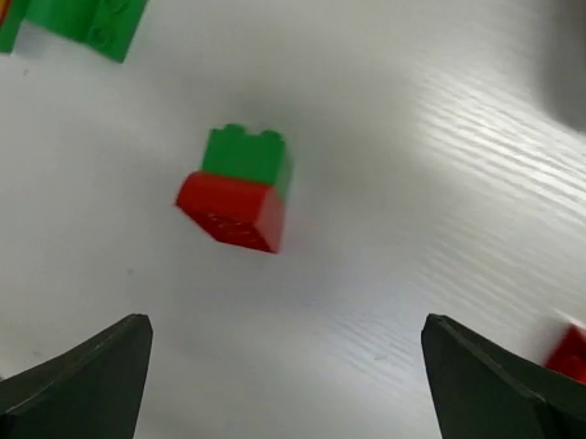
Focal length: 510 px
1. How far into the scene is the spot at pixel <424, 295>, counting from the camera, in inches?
It's about 9.2 inches away.
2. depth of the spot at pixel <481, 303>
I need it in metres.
The spot at pixel <481, 303> sits about 0.229 metres away.
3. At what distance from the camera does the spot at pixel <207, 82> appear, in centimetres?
It's about 23.3 centimetres away.
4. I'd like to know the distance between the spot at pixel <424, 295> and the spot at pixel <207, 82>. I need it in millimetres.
~138 millimetres
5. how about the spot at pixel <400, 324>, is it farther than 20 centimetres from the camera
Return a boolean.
True
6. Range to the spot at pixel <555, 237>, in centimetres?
21.8 centimetres, roughly.
